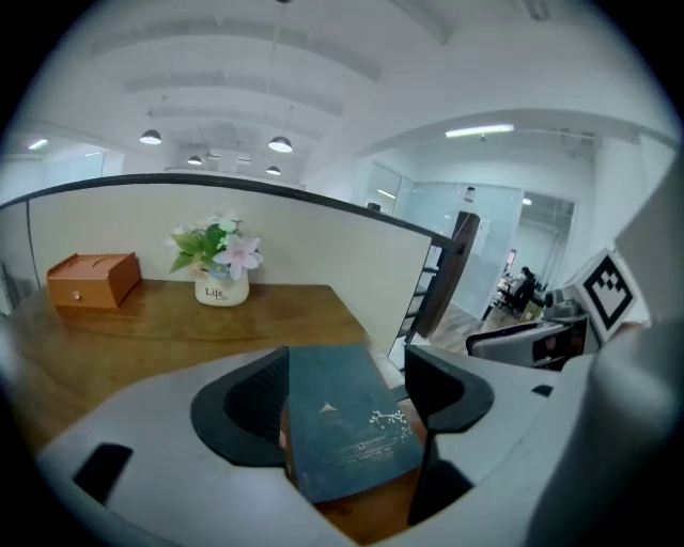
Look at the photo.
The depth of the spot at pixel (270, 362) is 0.06 m.
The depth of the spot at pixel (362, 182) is 3.01 m.
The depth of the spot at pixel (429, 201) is 3.15 m.
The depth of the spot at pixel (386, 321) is 0.78 m.
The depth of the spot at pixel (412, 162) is 3.18 m.
